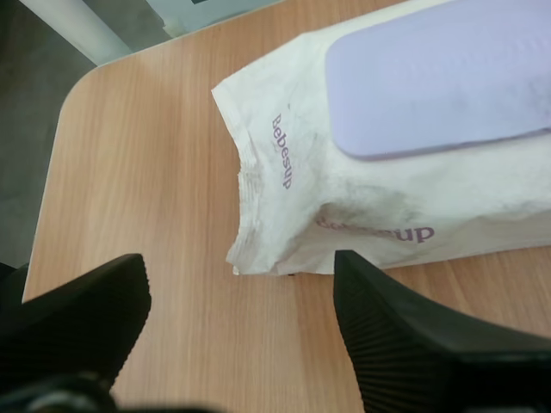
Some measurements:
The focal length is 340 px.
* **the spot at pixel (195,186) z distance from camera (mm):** 240
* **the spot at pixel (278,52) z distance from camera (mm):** 189
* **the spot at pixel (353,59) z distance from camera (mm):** 134
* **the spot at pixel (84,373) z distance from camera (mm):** 82
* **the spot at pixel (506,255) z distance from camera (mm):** 162
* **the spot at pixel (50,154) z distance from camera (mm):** 1429
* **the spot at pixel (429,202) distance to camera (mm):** 117
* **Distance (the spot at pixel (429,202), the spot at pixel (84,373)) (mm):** 114
